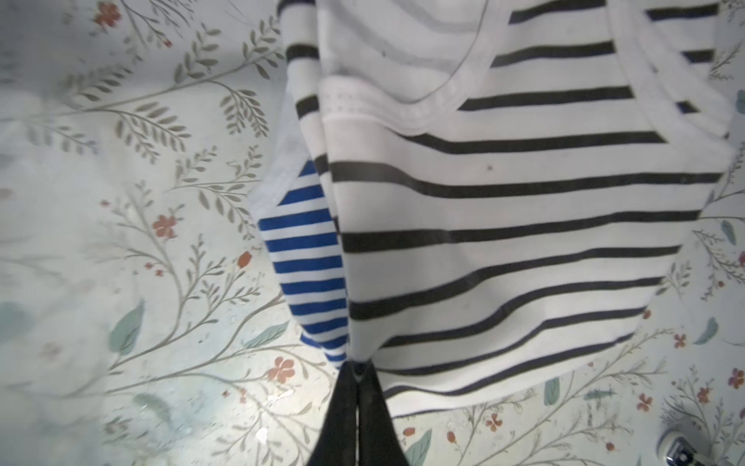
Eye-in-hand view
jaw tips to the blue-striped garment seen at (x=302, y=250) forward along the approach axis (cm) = 3.4
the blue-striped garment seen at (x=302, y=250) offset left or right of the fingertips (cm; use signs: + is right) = -2.6
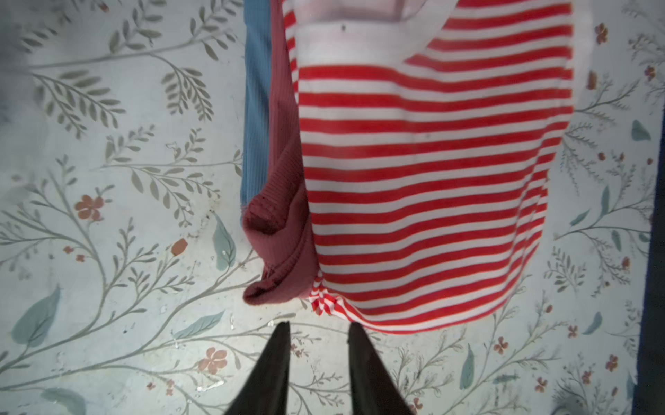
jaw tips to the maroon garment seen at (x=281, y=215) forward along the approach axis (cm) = 2.9
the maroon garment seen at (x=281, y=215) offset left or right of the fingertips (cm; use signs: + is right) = -2.0
